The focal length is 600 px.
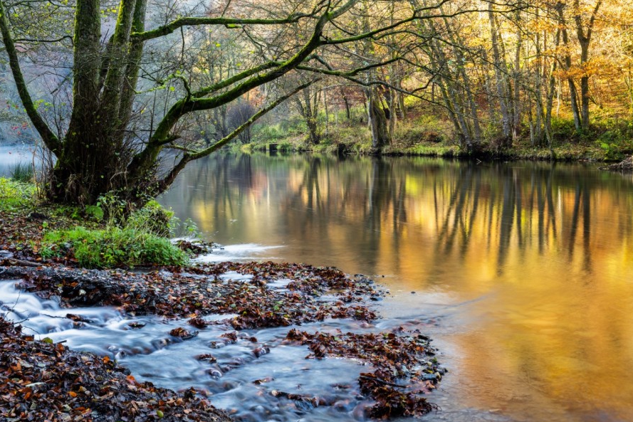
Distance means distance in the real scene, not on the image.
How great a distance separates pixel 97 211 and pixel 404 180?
16.2 m

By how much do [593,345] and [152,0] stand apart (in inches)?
535

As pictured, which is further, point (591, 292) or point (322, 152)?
point (322, 152)

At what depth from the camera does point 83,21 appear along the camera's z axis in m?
12.6

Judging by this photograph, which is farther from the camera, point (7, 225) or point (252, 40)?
point (252, 40)

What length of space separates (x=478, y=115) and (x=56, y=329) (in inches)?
1481

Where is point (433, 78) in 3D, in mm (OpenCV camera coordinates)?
(2025, -2281, 10311)

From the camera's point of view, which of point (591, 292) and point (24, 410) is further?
point (591, 292)

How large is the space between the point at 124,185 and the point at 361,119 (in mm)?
41760

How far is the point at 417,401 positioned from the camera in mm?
5188

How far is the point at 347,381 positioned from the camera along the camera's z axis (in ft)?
17.9

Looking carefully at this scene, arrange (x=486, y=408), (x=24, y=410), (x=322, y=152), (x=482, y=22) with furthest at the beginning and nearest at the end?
(x=322, y=152), (x=482, y=22), (x=486, y=408), (x=24, y=410)

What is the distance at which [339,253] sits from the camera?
474 inches

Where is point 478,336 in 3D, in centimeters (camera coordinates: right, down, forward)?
(193, 149, 705)

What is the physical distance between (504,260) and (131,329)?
24.6 feet

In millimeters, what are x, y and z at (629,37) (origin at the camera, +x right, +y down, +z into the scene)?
(16530, -9163, 31491)

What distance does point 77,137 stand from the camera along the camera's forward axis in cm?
1243

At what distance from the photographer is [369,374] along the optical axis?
546 cm

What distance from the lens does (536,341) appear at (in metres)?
6.92

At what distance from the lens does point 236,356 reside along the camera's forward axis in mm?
5910

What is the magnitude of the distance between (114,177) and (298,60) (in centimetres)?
461

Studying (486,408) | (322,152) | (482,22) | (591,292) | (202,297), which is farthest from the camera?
(322,152)

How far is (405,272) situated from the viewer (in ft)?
34.0
